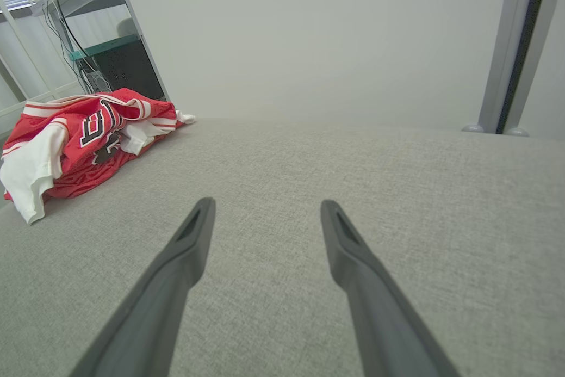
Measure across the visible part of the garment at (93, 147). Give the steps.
Real size ≈ 12.4 cm
Edge pixels: (62, 99), (111, 175)
Size in the image = √((111 − 62)² + (175 − 99)²) = 90 px
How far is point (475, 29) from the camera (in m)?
0.433
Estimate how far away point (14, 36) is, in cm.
215.8
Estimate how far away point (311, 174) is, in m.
0.256
